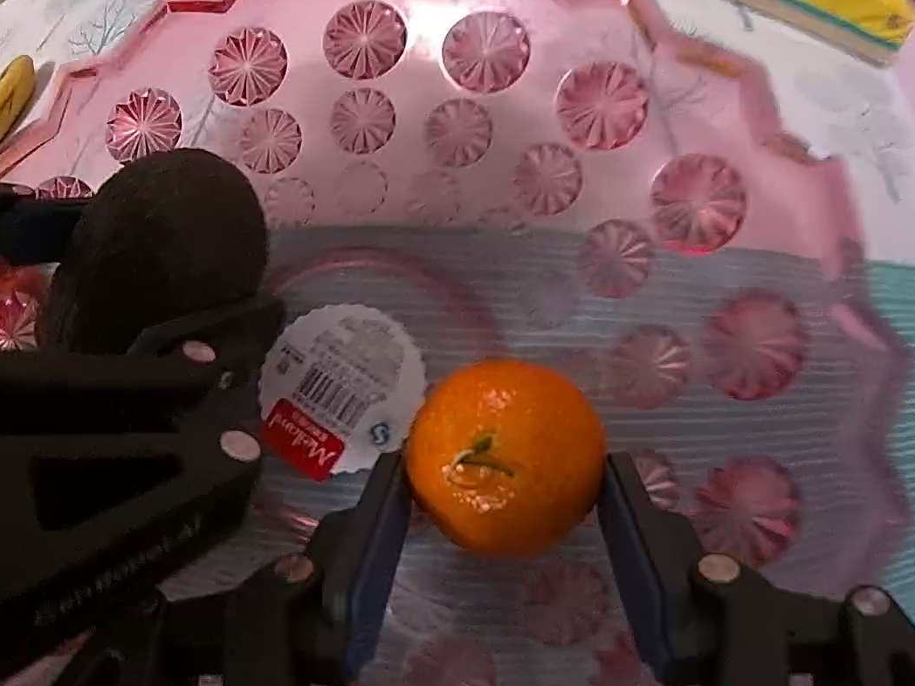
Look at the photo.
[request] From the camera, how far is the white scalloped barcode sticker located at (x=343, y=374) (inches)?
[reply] It's roughly 6 in from the lens.
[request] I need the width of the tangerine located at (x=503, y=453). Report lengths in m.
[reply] Around 0.04 m, I'd say.
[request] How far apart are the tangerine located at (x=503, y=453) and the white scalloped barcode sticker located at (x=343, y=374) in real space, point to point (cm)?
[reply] That's roughly 7 cm.
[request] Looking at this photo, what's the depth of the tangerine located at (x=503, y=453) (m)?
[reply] I'd estimate 0.11 m.
